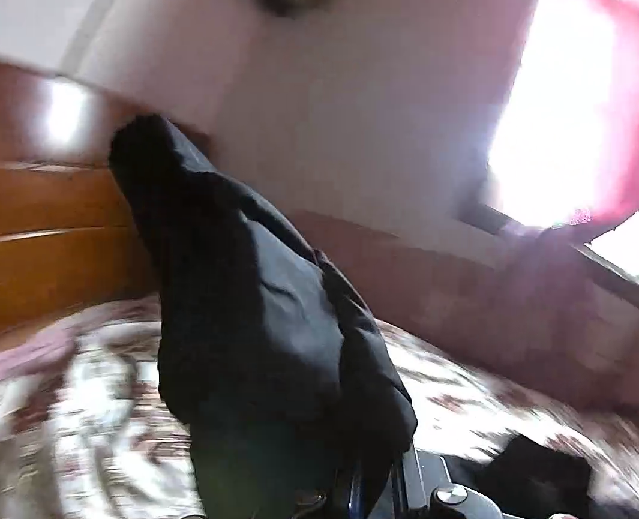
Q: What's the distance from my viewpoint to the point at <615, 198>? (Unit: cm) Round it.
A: ~104 centimetres
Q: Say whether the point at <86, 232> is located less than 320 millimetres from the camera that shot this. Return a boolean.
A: false
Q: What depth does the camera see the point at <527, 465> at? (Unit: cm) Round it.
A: ~41 centimetres
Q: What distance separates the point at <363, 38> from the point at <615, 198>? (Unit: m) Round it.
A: ~1.13 metres
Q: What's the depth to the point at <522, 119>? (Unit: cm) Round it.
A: ~118 centimetres
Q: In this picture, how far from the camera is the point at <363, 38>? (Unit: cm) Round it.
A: ~128 centimetres
